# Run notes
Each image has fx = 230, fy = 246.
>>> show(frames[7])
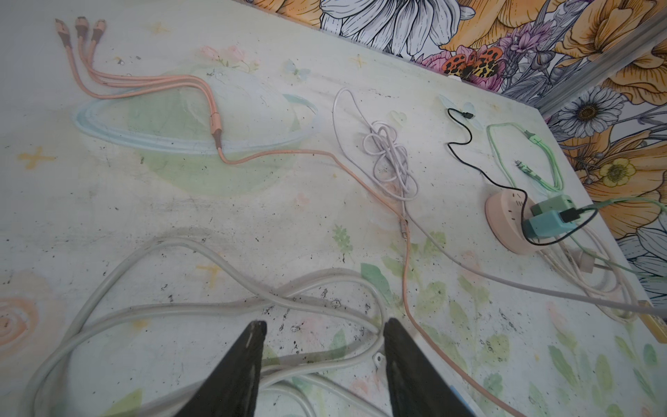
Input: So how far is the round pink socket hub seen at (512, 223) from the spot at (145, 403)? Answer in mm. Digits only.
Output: 475
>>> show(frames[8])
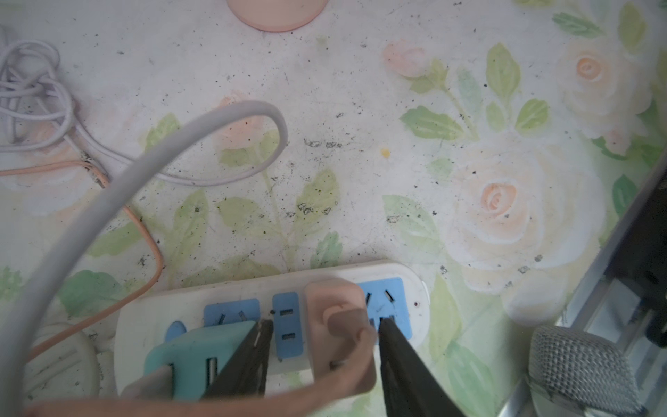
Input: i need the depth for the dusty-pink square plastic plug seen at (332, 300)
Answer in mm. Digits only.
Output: 99
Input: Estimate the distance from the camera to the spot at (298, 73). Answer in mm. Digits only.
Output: 209
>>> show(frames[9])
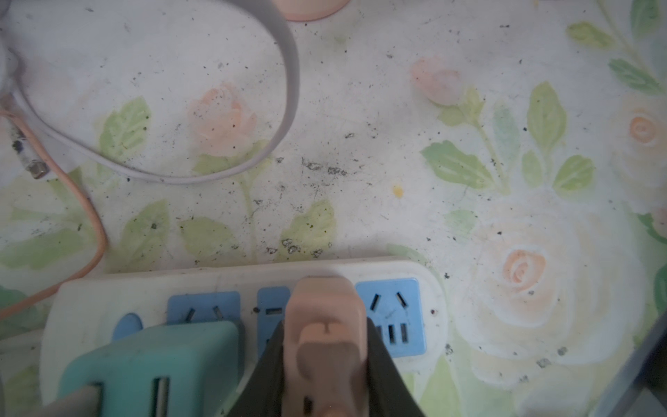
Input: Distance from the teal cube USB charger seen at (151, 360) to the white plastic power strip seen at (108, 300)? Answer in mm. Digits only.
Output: 67
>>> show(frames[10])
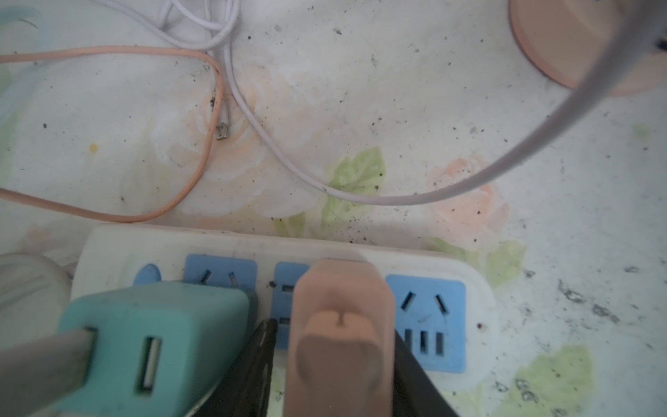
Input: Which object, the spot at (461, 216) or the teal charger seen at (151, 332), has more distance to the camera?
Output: spot at (461, 216)
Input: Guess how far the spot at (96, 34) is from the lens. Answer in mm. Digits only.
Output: 162
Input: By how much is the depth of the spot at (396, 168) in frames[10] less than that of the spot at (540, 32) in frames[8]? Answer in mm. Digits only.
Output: 83
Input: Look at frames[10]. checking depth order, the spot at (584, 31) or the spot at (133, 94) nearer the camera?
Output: spot at (584, 31)
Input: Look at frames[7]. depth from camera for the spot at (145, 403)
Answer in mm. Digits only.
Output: 172
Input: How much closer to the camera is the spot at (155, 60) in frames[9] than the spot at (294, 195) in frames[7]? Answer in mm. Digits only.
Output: 122
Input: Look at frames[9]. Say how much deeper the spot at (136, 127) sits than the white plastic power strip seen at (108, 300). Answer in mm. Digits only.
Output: 45
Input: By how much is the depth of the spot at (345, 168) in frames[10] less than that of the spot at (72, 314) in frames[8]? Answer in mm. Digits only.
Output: 30
